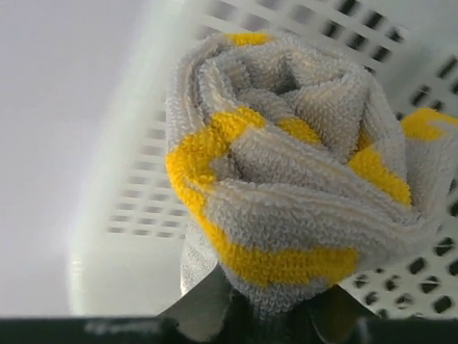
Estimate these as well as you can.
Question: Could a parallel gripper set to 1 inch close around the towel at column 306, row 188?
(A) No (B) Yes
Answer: A

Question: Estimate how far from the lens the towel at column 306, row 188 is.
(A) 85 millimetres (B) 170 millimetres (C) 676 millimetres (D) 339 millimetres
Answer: A

